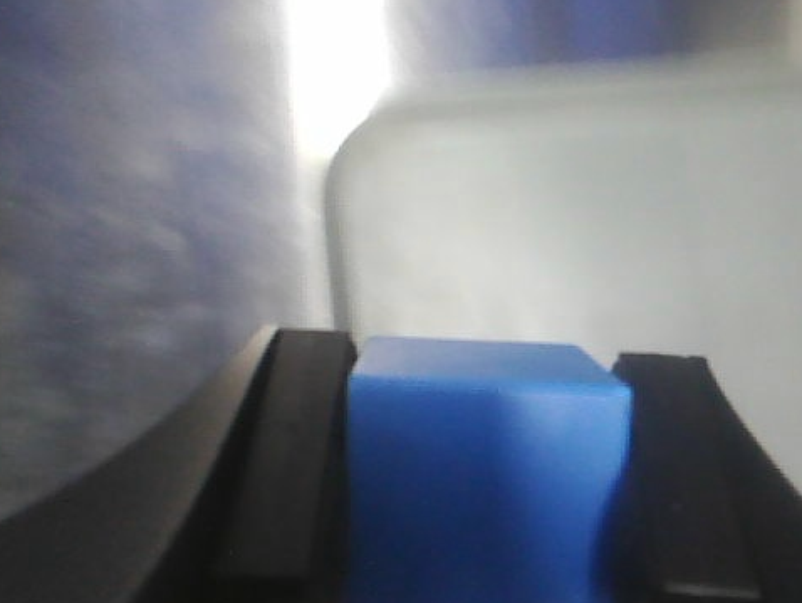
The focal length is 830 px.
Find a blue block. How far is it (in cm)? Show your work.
Pixel: (487, 447)
Opposite edges: (350, 499), (610, 510)
Apparent size = √((610 − 350)² + (510 − 499)²) = 260 px
Real size ≈ 3.0 cm
Distance from the camera = focal length × real size / apparent size = 830 × 3.0 / 260 = 9.6 cm
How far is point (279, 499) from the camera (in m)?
0.083
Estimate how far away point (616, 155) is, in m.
0.272
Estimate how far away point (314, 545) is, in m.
0.079
